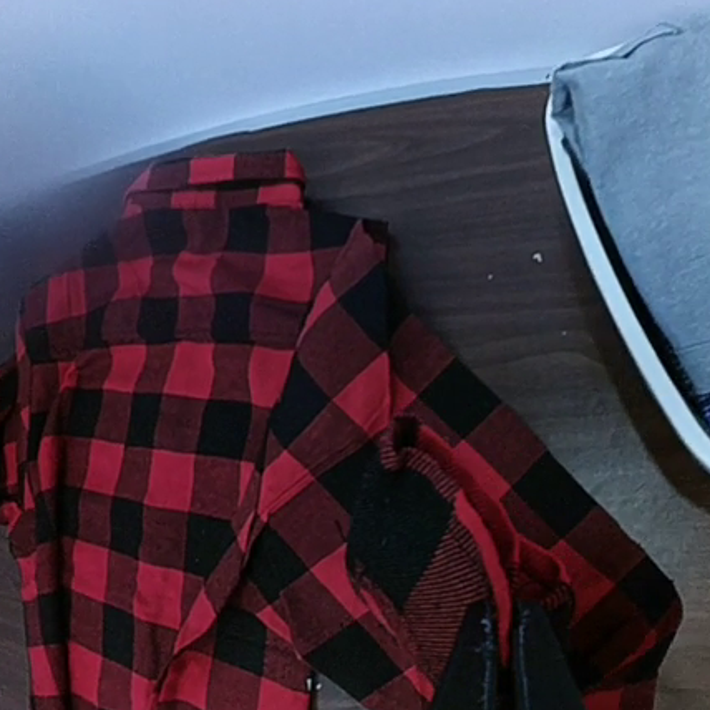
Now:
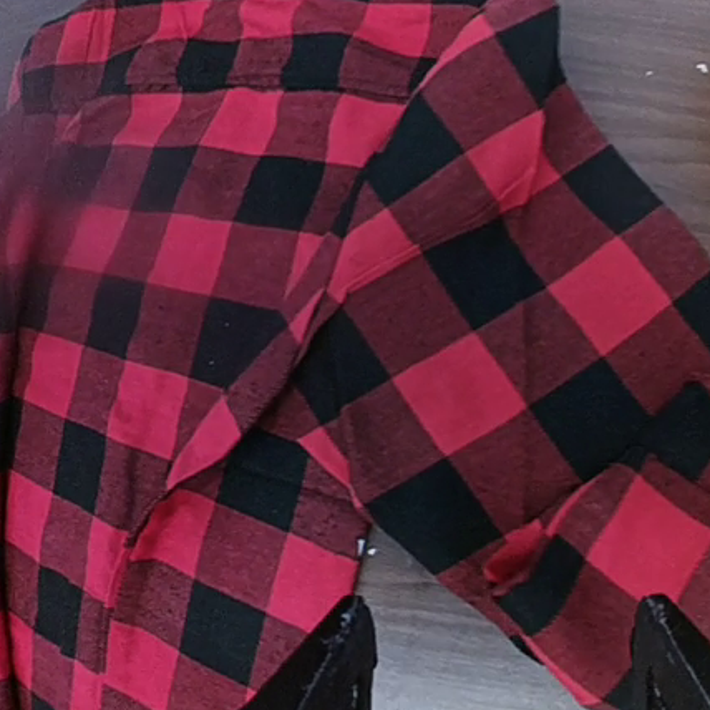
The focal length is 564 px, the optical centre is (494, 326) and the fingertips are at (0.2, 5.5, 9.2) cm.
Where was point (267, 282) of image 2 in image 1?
[225, 499]
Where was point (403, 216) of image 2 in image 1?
[299, 453]
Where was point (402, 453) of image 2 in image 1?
[325, 619]
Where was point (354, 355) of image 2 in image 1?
[282, 555]
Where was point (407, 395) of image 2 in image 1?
[322, 580]
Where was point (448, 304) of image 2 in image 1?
[341, 512]
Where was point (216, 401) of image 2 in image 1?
[200, 590]
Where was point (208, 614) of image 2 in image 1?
out of view
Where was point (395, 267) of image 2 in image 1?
[299, 492]
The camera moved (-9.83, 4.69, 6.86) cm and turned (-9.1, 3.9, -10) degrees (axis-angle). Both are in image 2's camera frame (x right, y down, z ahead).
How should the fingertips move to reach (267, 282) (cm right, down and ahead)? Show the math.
In image 1: (225, 499)
Lens distortion: too large to triangulate
Depth by eye ≈ 24.7 cm
Right of the camera ≈ -10.5 cm
Down from the camera ≈ -2.0 cm
From the fingertips = (right, down, depth) - fingertips = (-10.5, -2.0, 24.7) - (0.2, 5.5, 9.2) = (-10.7, -7.5, 15.5) cm
Between the fingers? no
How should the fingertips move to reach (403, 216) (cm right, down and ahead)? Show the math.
In image 1: (299, 453)
Lens distortion: too large to triangulate
Depth by eye ≈ 22.4 cm
Right of the camera ≈ -3.7 cm
Down from the camera ≈ -4.5 cm
From the fingertips = (right, down, depth) - fingertips = (-3.7, -4.5, 22.4) - (0.2, 5.5, 9.2) = (-3.9, -10.0, 13.2) cm
Between the fingers? no
